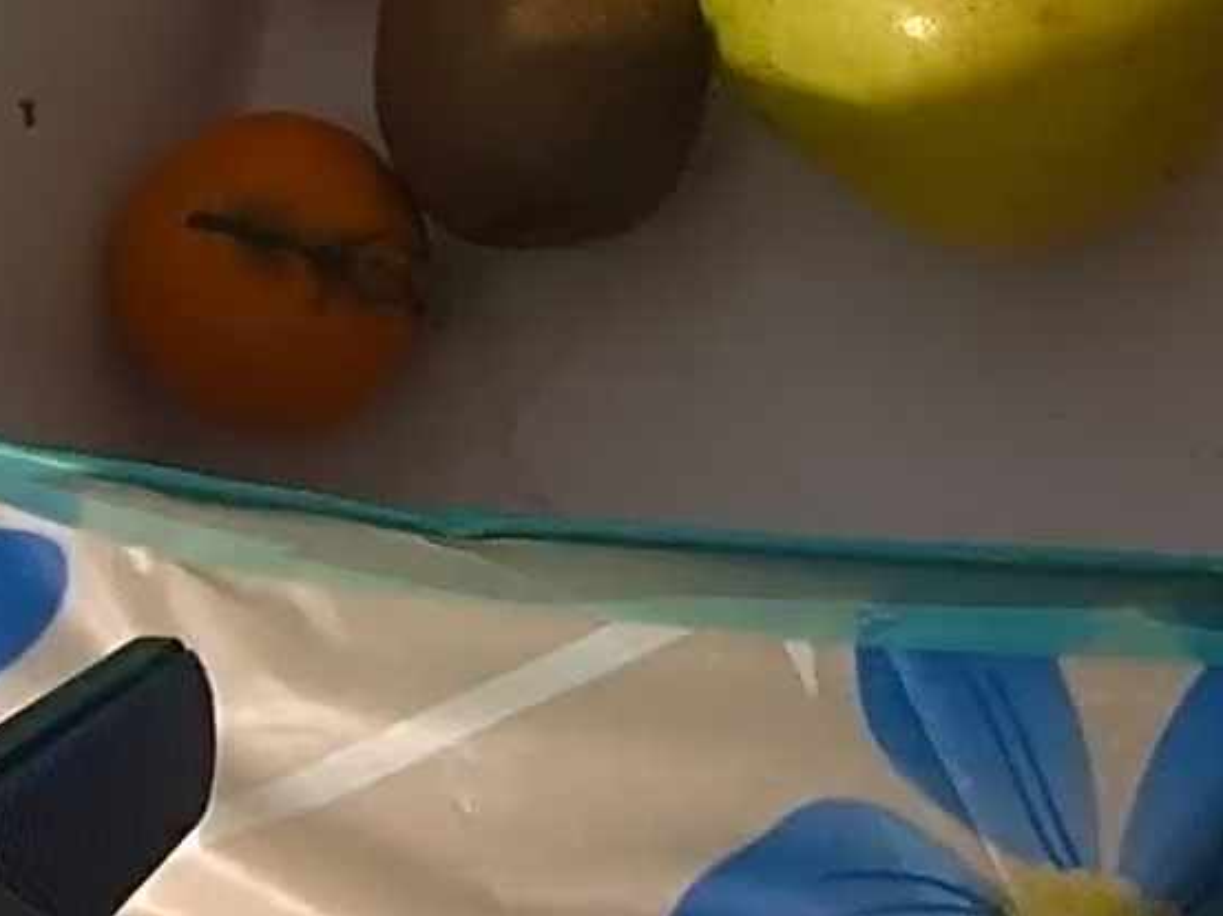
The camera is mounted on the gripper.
When the orange tomato located at (268, 257) is dragged toward the photo's centre, which side of it trails, left or right?
A: left
B: right
A
Which of the kiwi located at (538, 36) or the orange tomato located at (268, 257) could be slid left, as the camera sees it, without getting any closer to the other?
A: the orange tomato
B: the kiwi
A
Which has less clearance from the photo's top edge, the kiwi or the orange tomato located at (268, 257)?
A: the orange tomato
B: the kiwi
B
